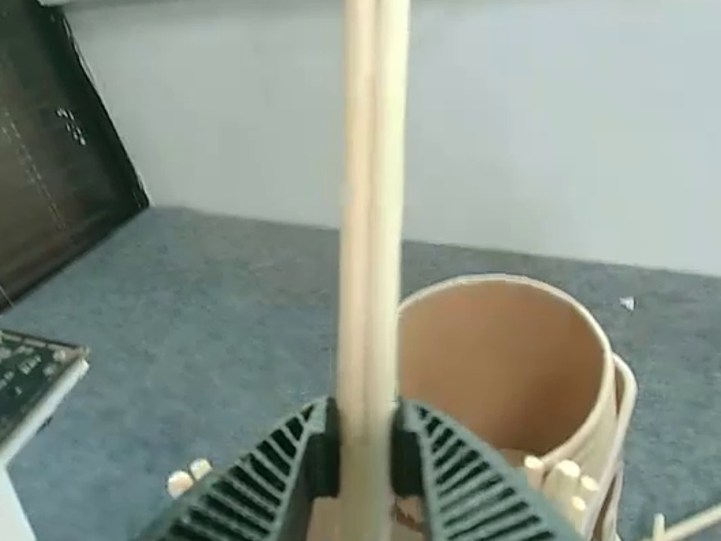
* **the spot at pixel (x=477, y=344) depth from viewpoint:** 20.8 cm
* **the spot at pixel (x=477, y=344) distance from the spot at pixel (x=365, y=322):** 9.9 cm
* **3D dist the spot at pixel (x=552, y=293) to the spot at pixel (x=19, y=412):** 14.0 cm
* **which nearer the spot at pixel (x=657, y=240) or the spot at pixel (x=699, y=500):** The spot at pixel (x=699, y=500)
* **camera distance the spot at pixel (x=240, y=323) minus the spot at pixel (x=552, y=293):** 34.4 cm
* **depth difference (the spot at pixel (x=19, y=412) farther than the spot at pixel (x=365, y=322)):** 2.8 cm
